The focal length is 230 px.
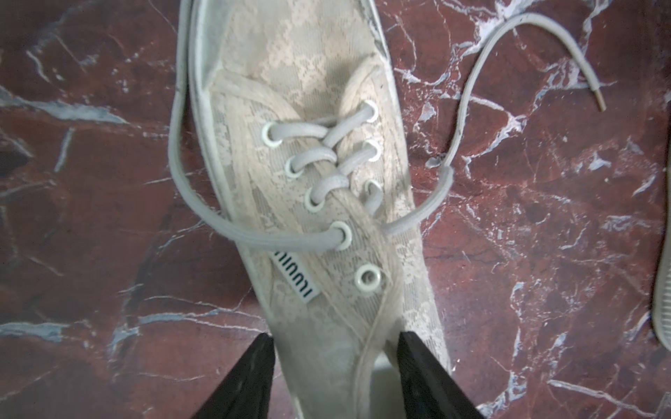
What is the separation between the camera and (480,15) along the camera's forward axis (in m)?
0.167

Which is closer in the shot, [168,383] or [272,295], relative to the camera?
[272,295]

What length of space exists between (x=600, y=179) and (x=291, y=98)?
0.862 ft

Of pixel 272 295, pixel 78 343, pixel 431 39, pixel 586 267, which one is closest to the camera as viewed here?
pixel 272 295

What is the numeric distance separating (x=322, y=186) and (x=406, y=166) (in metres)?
0.046

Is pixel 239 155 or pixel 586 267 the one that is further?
pixel 586 267

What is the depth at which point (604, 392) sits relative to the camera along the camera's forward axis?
0.207 meters

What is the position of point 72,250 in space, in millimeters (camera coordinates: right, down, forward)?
(-132, 20, 118)

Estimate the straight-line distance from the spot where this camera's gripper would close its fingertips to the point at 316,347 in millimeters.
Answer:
15

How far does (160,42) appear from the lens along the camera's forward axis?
0.406 feet

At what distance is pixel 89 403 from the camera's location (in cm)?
12.2

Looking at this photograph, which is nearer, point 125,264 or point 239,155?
point 239,155

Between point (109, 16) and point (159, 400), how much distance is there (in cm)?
19.1

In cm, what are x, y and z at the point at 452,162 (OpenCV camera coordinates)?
(8.3, -3.1, 16.6)

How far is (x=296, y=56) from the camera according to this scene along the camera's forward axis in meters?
0.099

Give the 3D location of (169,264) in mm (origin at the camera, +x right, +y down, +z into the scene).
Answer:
(-90, 28, 128)

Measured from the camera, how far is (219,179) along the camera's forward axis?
0.092m

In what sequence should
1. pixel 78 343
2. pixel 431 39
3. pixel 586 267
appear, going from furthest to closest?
1. pixel 586 267
2. pixel 431 39
3. pixel 78 343

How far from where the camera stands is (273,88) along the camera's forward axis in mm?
96

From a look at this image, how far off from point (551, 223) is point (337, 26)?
0.691ft

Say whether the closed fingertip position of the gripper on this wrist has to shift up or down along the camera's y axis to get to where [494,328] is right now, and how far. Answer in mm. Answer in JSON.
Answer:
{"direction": "down", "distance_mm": 35}

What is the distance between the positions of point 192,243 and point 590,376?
1.084 feet

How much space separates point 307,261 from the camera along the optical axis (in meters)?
0.081

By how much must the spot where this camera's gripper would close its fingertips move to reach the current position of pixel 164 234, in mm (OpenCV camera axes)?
(-92, -37, 32)

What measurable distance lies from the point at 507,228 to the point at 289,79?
0.182 meters

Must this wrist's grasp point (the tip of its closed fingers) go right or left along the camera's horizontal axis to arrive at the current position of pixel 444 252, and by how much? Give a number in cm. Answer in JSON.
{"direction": "right", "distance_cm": 7.7}

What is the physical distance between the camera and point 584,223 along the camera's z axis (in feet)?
0.642
